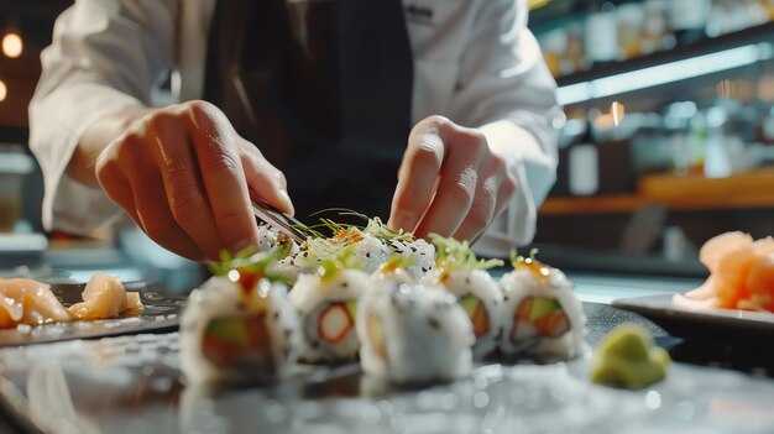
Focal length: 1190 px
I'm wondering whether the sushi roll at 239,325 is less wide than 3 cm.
no

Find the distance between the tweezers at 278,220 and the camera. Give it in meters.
about 0.580 m

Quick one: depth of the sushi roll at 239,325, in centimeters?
about 40.1 cm

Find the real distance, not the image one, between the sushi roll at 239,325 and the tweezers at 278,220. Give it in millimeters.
about 182 mm

